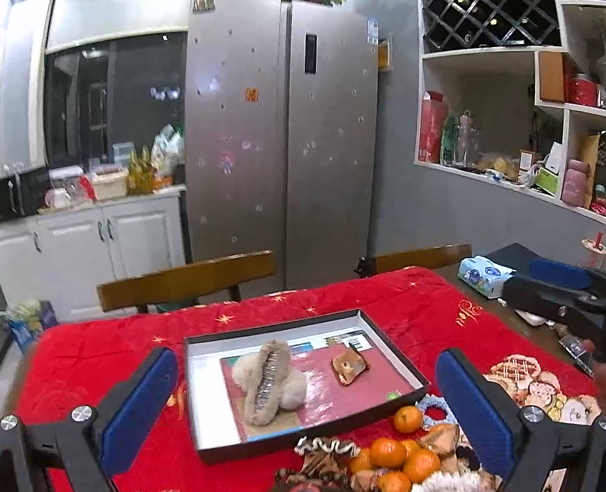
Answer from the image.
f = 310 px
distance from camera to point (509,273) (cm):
68.3
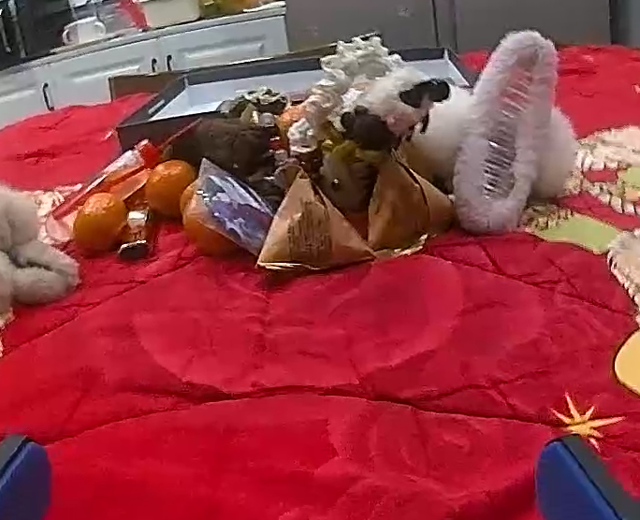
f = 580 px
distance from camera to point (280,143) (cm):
33.0
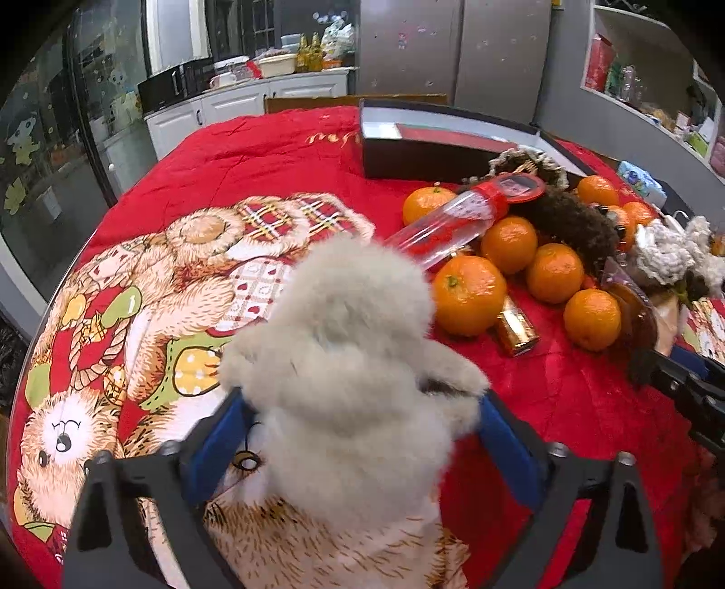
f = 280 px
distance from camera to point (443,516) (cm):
8.0
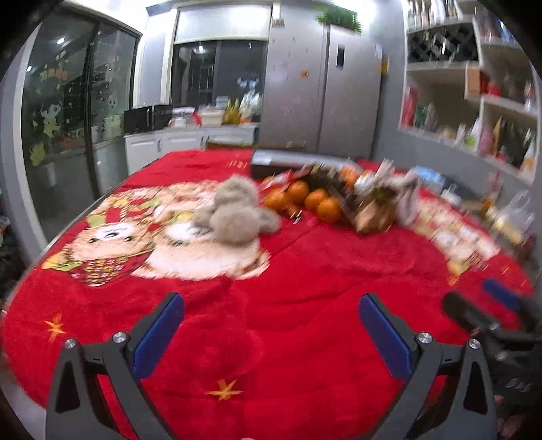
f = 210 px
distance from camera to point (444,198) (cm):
56.1
